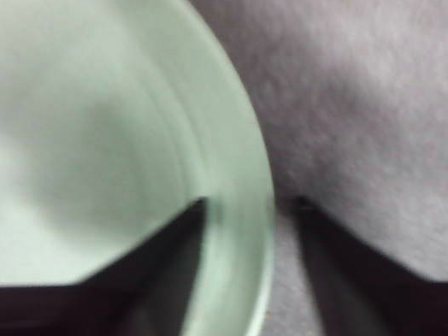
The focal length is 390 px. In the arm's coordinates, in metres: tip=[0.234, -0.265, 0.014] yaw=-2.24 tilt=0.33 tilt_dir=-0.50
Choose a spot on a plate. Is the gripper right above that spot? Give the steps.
Plate: at (74, 114)
Where the gripper would land: (251, 209)
Offset right in the picture ≈ -0.065 m
Offset up in the picture ≈ 0.033 m
Picture right, in the arm's axes = (cos(yaw), sin(yaw)) = (cos(-2.24), sin(-2.24)) = (-0.620, -0.784)
Picture up, in the arm's axes = (-sin(yaw), cos(yaw)) = (0.784, -0.620)
Move = offset right · picture right + offset up · picture up = -0.065 · (-0.620, -0.784) + 0.033 · (0.784, -0.620) = (0.066, 0.031) m
New position = tip + move = (0.234, -0.265) + (0.066, 0.031) = (0.300, -0.234) m
Length of the move = √(0.066² + 0.031²) = 0.073 m
Lined up (within 0.02 m)? 0.073 ≥ 0.02, so no
